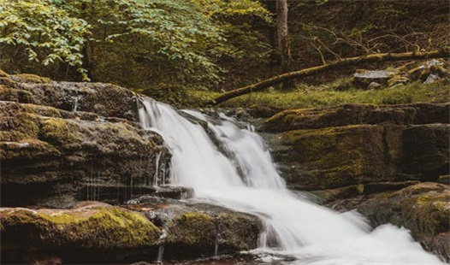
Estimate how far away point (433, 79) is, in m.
9.891
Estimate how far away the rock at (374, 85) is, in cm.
1106.2
